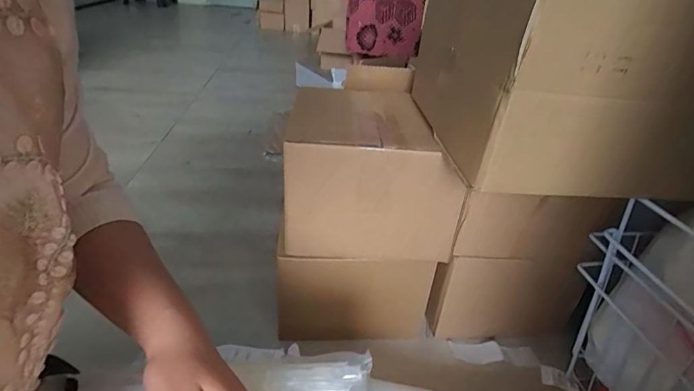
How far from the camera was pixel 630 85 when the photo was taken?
34.0 cm

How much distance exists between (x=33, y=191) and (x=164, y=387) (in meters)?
0.129

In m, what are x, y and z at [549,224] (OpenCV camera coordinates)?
(0.261, 0.037, 0.521)

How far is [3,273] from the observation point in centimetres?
19.7

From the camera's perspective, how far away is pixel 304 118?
26.19 inches

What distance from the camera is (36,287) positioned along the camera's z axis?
21.6 cm

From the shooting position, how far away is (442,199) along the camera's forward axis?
47.9cm

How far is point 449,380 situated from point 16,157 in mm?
604

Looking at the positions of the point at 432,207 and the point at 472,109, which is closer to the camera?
the point at 432,207

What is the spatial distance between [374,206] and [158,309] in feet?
0.946

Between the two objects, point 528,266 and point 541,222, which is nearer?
point 541,222

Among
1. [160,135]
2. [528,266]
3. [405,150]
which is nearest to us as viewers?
[405,150]

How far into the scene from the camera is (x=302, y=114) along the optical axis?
670mm

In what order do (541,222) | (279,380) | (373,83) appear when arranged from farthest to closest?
(373,83) → (541,222) → (279,380)

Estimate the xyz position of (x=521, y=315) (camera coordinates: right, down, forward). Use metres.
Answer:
(0.279, 0.192, 0.647)

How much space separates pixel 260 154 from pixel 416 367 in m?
0.733

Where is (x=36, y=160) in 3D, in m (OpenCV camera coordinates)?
(-0.160, -0.018, 0.208)

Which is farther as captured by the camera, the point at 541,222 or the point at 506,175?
the point at 541,222

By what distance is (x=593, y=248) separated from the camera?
54.0 centimetres

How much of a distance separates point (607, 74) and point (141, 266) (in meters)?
0.396

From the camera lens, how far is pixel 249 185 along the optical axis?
1067mm

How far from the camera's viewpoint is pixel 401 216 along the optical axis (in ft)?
1.655

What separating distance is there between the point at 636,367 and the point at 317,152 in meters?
0.442
